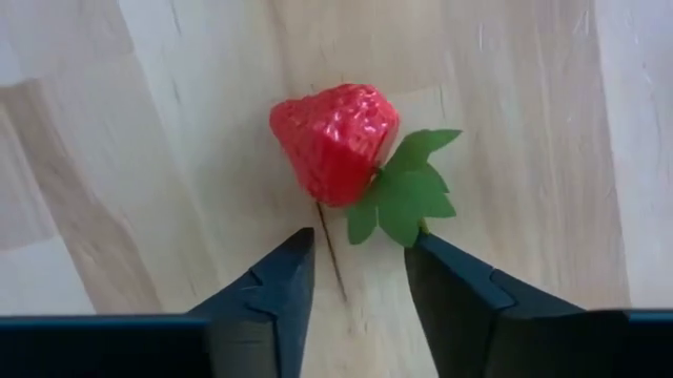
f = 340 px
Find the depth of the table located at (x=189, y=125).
10.4 cm.

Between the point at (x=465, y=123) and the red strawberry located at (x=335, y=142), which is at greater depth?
The point at (x=465, y=123).

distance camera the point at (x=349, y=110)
8.6 cm.

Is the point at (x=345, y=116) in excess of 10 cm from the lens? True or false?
False.

